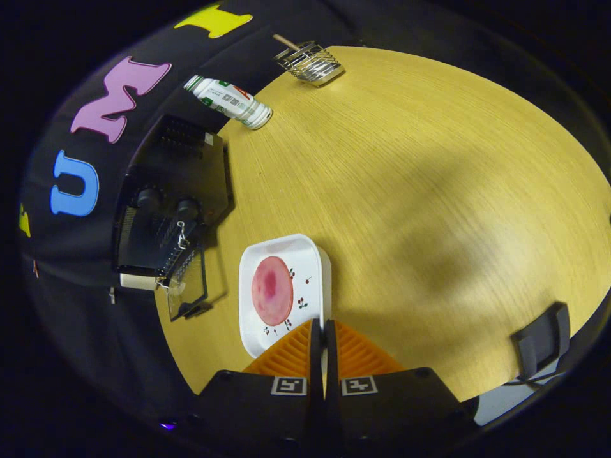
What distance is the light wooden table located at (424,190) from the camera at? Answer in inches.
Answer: about 6.4 inches
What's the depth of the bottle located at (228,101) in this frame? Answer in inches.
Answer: about 11.2 inches
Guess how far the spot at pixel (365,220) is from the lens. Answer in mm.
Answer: about 193 millimetres
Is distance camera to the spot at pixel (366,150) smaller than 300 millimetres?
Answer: yep
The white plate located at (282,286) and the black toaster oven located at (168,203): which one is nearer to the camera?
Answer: the white plate
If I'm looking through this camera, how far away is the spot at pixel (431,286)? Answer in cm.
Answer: about 14.2 centimetres
